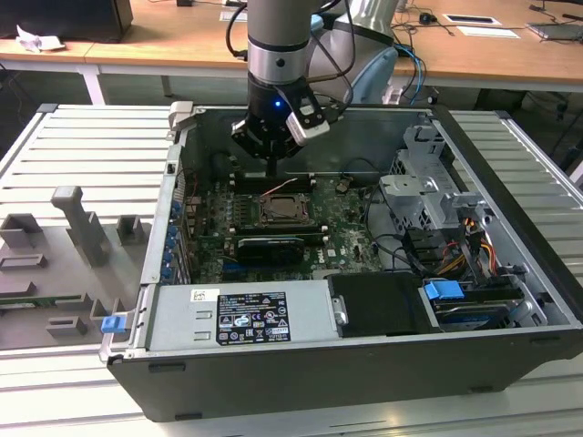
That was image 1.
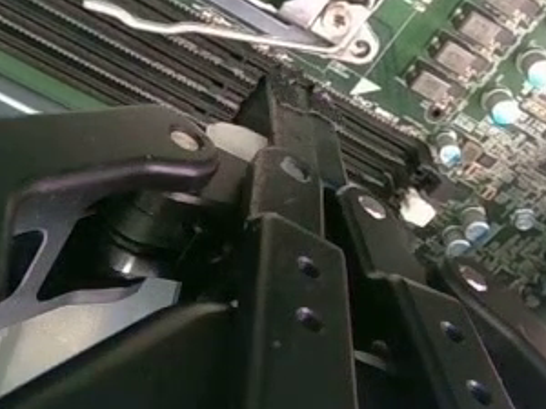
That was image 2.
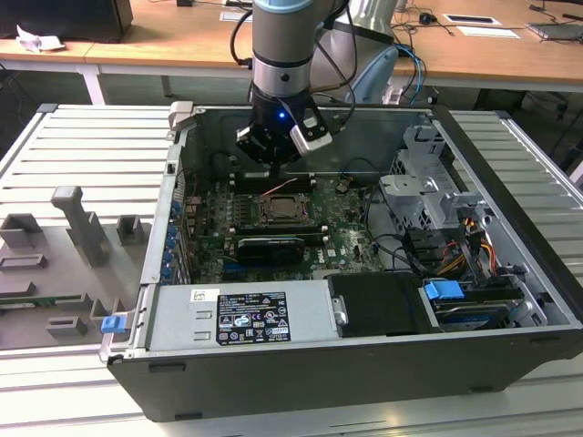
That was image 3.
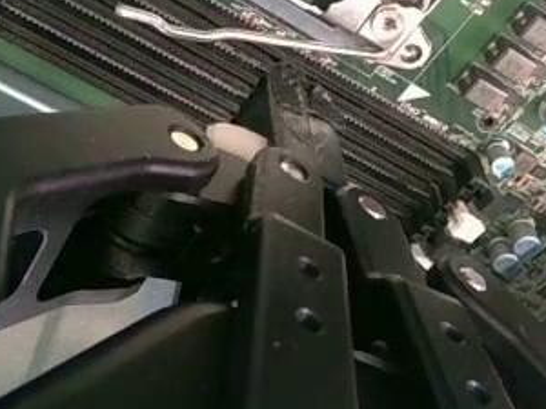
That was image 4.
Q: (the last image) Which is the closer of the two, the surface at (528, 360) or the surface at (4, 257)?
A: The surface at (4, 257)
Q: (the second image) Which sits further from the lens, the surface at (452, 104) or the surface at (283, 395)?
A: The surface at (452, 104)
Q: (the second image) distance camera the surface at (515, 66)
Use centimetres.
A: 20.9 centimetres
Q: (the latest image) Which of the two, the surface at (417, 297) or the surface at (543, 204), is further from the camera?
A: The surface at (543, 204)
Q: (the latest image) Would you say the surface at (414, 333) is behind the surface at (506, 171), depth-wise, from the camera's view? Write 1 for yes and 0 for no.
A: 0
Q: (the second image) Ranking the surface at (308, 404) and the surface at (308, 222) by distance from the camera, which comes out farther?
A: The surface at (308, 222)
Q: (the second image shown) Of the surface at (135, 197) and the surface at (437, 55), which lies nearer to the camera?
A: The surface at (135, 197)
